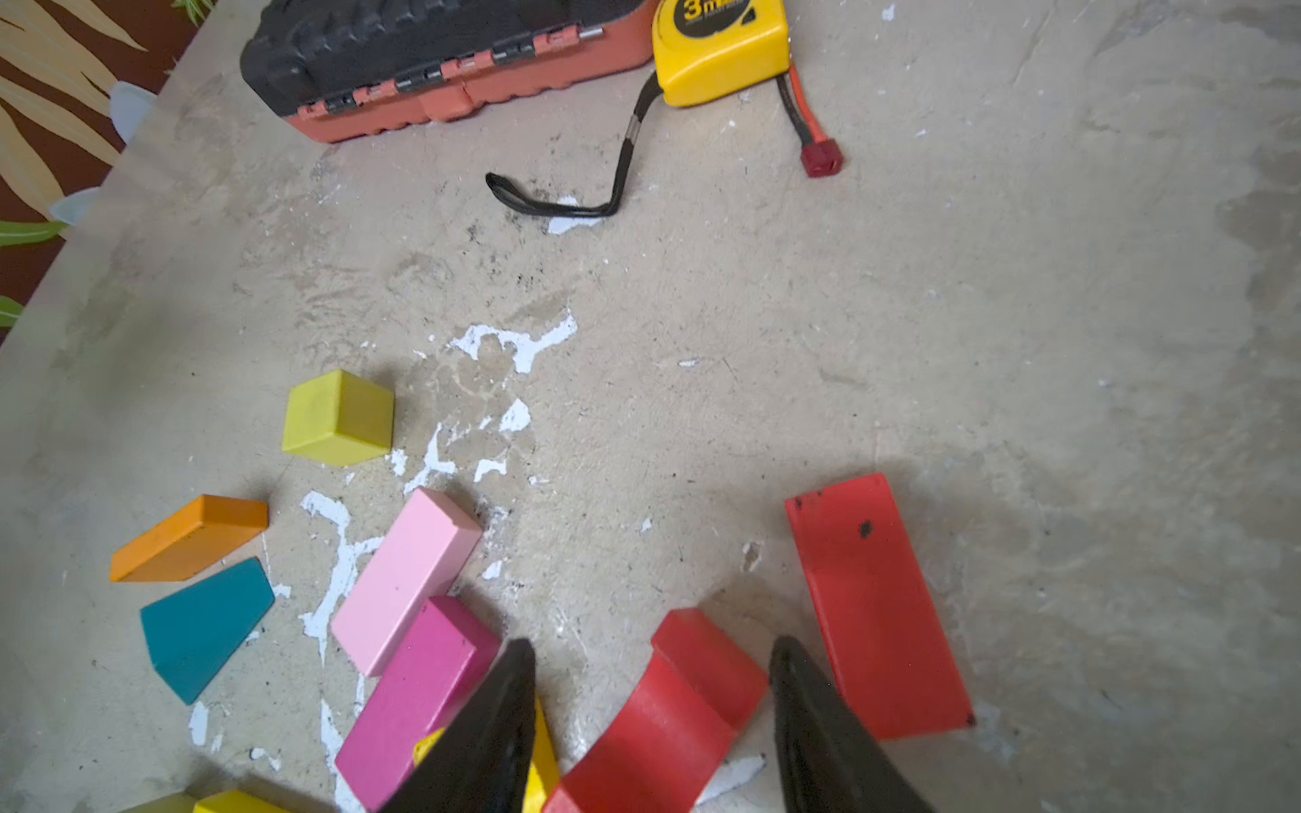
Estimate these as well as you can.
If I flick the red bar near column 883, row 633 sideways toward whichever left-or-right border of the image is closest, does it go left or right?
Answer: right
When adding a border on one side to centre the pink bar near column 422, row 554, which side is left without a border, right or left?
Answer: right
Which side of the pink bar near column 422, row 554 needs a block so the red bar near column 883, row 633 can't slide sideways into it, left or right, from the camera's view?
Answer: right
